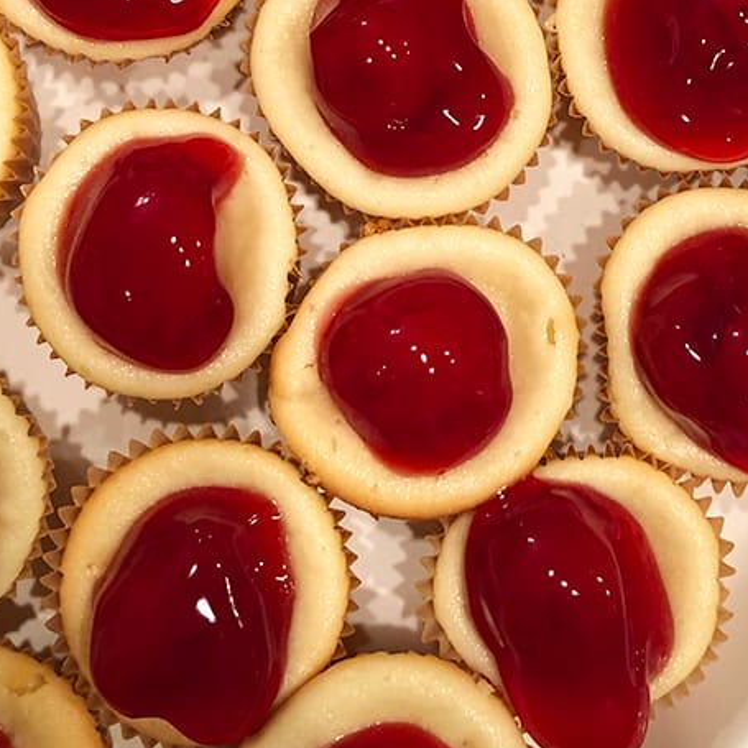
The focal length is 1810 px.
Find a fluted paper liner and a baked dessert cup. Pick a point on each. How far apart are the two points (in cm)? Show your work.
Fluted paper liner: pixel (61, 540), depth: about 29.7 cm
Baked dessert cup: pixel (615, 586), depth: about 27.9 cm
Offset in the image plane: about 9.0 cm
Depth offset = 29.7 - 27.9 = 1.8 cm
Total distance = sqrt(offset in the image plane^2 + depth offset^2) = sqrt(9.0^2 + 1.8^2) = 9.2 cm
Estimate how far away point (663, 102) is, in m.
0.294
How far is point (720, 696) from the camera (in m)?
0.301
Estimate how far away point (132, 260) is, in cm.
27.9
